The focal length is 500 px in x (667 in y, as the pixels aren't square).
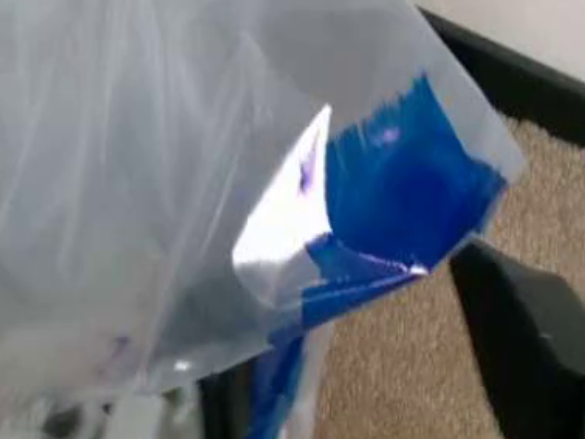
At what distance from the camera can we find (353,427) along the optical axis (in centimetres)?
34.6

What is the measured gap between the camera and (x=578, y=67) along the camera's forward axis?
410 mm

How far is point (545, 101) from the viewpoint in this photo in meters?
0.433

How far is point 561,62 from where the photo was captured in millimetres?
414

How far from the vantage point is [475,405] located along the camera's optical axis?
1.180ft

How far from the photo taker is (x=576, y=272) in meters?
0.407

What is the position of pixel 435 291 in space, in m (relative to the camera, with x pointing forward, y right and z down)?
(0.389, 0.113, 0.042)

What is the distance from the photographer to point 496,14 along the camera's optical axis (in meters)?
0.408

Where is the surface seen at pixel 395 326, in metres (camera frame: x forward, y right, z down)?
(0.377, 0.079, 0.061)

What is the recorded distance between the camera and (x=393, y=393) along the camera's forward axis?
1.175 feet

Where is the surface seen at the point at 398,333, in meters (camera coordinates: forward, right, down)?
(0.375, 0.081, 0.065)

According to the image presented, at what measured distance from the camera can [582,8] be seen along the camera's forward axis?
37.9 cm
